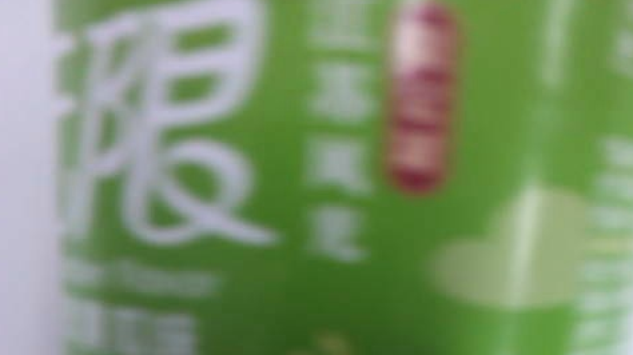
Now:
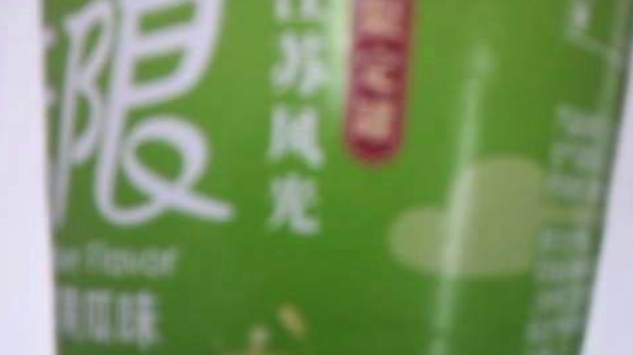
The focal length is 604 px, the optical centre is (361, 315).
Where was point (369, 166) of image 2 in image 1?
moved
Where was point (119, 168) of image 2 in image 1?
moved
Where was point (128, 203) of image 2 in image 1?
moved
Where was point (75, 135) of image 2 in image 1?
moved
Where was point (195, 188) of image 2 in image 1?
moved
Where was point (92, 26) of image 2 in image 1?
moved
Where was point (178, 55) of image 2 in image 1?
moved
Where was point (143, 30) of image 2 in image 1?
moved
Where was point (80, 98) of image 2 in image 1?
moved
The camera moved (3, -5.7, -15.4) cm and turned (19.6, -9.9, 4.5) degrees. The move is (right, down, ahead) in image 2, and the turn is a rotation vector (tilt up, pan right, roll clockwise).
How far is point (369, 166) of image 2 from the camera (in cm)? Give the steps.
In image 1: it moved, so can't triangulate
Depth ≈ 5.1 cm
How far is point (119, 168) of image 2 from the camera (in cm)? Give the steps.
In image 1: it moved, so can't triangulate
Depth ≈ 5.4 cm
